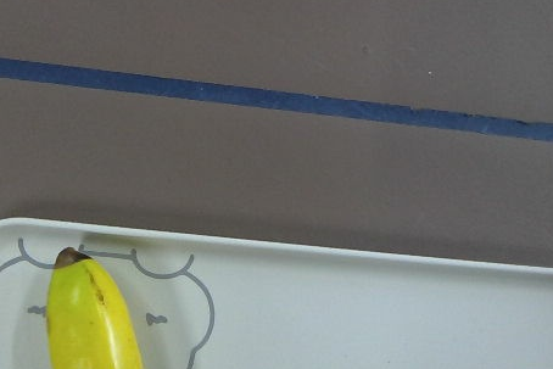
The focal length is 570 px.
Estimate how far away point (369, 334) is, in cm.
29.1
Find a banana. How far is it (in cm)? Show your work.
Location: (91, 341)
Edges: (47, 334), (129, 320)
Size in the image = sqrt((129 - 47)^2 + (334 - 320)^2) = 83 px
Physical size ≈ 3.6 cm
Depth = focal length * physical size / size in the image = 570 * 3.6 / 83 = 24.7 cm
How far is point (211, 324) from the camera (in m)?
0.28
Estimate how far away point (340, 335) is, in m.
0.29
